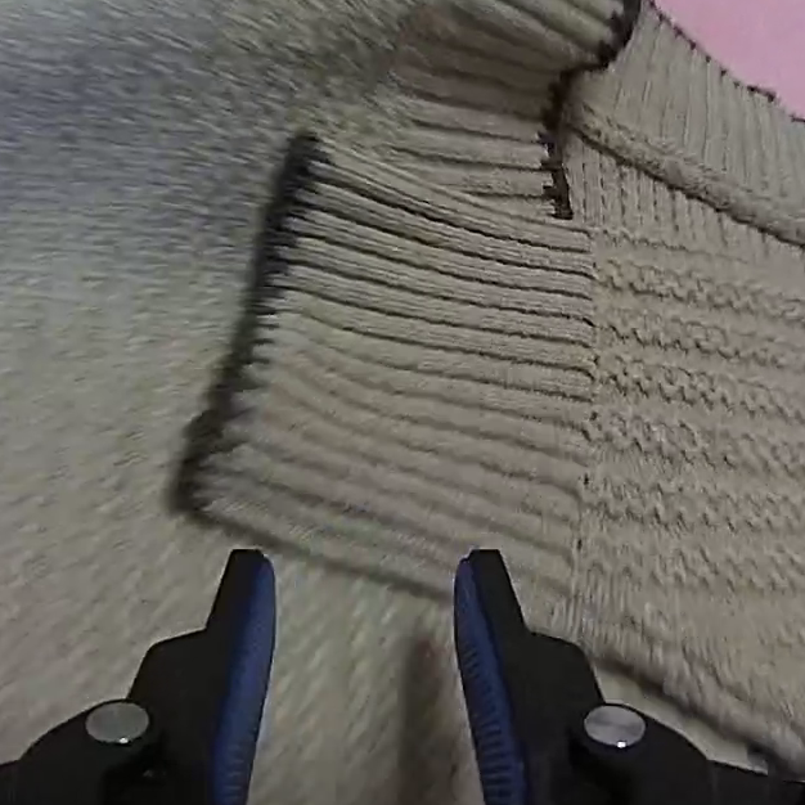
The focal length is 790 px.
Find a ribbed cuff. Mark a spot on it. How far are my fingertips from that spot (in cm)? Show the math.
Where the fingertips would meet: at (347, 579), depth ≈ 13.1 cm
Ribbed cuff: at (403, 395), depth ≈ 15.5 cm
Forward = object depth − fingertip depth = 15.5 − 13.1 = 2.4 cm
Right of the fingertips ≈ 1.1 cm
Down from the fingertips ≈ -3.0 cm
Total distance = √(forward² + right² + down²) = √(2.4² + 1.1² + (-3.0)²) = 4.0 cm
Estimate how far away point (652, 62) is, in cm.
19.5
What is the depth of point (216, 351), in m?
0.155
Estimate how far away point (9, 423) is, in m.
0.143
